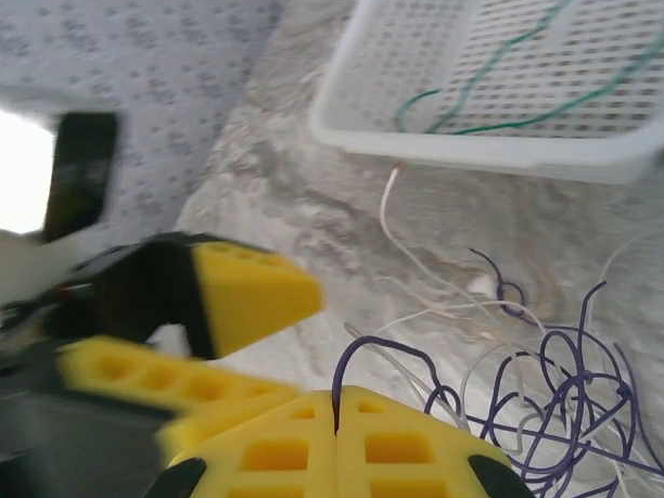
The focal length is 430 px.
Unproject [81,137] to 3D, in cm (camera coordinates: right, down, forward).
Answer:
(-7.7, -3.5, 13.0)

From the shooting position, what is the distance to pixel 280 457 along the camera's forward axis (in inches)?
2.87

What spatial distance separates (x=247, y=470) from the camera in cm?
6.8

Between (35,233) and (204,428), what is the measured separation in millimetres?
82

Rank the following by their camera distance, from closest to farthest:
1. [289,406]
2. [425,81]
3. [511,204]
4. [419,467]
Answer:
1. [419,467]
2. [289,406]
3. [511,204]
4. [425,81]

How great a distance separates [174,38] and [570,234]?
662 millimetres

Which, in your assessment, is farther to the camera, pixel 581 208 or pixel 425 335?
pixel 425 335

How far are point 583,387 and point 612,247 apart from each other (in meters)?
0.09

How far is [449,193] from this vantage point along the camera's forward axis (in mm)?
365

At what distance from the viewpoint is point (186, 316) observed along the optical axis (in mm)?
200

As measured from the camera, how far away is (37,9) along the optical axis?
560 millimetres

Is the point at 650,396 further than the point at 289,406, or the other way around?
the point at 650,396

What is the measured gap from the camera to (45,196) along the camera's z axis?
12.2 centimetres

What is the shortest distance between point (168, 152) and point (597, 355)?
67.6 centimetres

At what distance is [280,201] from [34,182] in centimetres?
40.3

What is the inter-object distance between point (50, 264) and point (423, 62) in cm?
35.7

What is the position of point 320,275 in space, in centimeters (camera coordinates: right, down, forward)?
(-1.2, 2.6, 43.1)

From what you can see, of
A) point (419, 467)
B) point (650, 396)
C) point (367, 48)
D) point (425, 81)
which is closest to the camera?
point (419, 467)

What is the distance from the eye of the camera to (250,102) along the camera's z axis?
0.67 metres

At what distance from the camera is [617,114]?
0.29 meters

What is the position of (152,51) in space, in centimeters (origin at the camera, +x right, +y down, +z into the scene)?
(-28.4, -31.3, 66.3)

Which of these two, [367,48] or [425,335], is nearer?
[425,335]

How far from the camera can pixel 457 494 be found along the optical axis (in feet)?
0.18
